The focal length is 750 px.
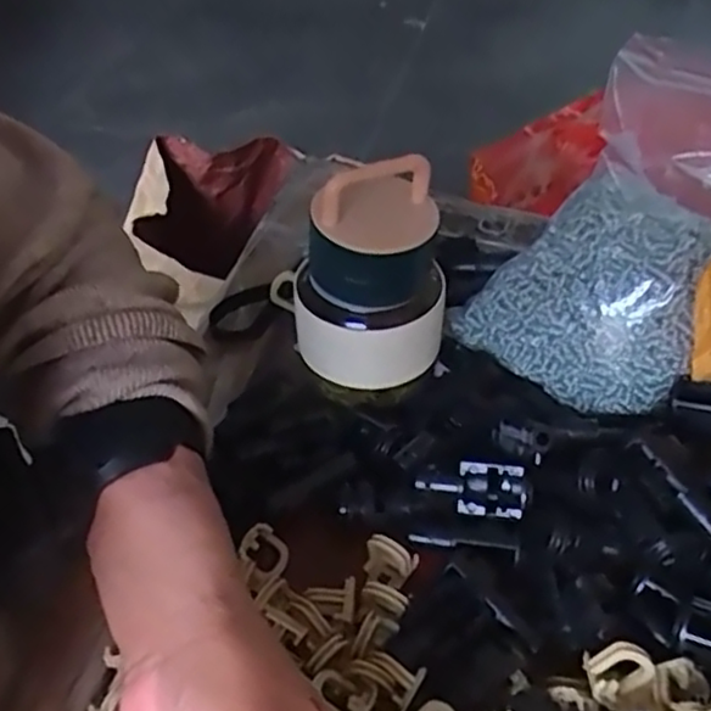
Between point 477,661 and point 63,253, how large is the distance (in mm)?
242

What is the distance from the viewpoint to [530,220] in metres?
0.48

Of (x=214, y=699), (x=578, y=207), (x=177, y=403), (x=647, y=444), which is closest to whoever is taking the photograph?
(x=214, y=699)

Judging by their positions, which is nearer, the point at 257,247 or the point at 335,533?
the point at 335,533

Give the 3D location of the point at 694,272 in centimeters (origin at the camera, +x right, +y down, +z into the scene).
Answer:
(16.2, -4.0, 35.8)

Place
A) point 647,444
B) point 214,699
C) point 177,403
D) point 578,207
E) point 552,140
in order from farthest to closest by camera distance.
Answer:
point 552,140 → point 578,207 → point 647,444 → point 177,403 → point 214,699

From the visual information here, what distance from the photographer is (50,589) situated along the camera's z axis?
291 mm

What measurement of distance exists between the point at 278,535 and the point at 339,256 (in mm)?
135

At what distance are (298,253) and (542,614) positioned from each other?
26.3cm

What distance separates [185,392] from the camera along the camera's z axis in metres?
0.30

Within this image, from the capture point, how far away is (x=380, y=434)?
37.5 cm

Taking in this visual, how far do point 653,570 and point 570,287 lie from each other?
0.454 feet

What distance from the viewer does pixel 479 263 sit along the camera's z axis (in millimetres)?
443

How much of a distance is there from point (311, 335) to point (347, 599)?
5.20 inches

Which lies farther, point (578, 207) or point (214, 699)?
point (578, 207)

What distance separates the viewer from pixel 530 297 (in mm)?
391

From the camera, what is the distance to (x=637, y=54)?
363 mm

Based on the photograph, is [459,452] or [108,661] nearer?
[108,661]

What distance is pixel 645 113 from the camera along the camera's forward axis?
417 millimetres

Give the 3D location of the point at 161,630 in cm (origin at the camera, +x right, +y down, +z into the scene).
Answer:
(-6.3, 8.9, 24.2)

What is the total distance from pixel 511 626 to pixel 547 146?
54.9 centimetres

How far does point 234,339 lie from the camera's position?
42.2 cm

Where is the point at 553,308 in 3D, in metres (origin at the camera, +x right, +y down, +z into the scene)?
(0.101, -0.024, 0.381)
